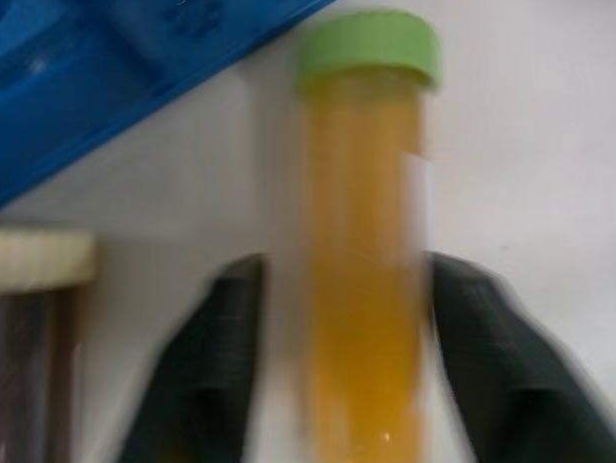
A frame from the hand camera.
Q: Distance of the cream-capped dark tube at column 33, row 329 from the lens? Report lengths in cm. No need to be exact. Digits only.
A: 10
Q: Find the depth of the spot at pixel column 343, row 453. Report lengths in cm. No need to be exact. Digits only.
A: 9
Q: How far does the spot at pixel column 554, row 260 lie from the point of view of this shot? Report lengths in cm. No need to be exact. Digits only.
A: 11
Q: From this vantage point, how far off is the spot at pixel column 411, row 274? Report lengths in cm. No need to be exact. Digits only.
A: 9
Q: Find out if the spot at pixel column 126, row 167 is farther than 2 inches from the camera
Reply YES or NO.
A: YES
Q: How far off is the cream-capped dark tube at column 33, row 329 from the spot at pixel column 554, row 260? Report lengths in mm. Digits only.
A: 137
